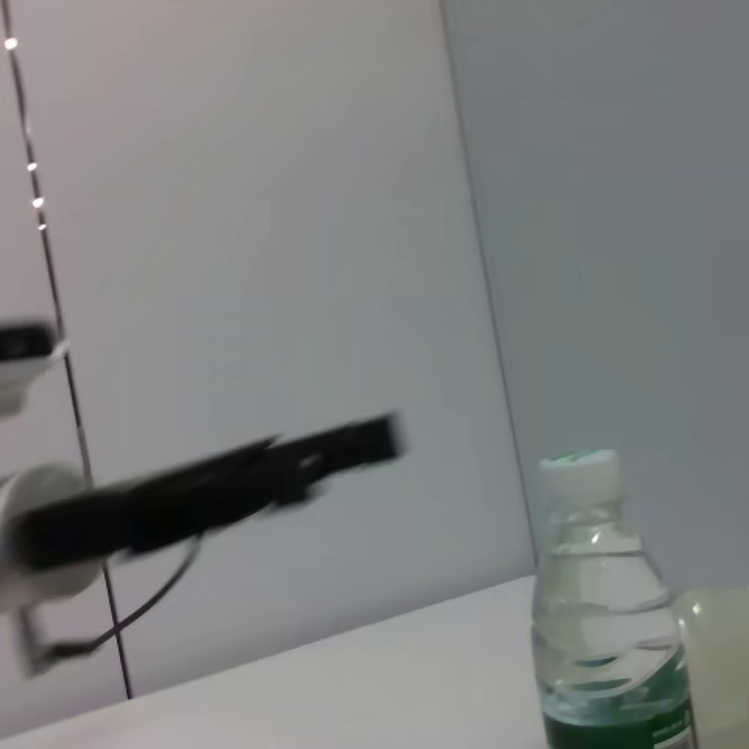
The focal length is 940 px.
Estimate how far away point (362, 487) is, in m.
0.855
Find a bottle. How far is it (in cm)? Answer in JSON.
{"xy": [606, 638], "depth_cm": 35.0}
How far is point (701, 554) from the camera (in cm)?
72.2
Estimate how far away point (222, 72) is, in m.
0.814
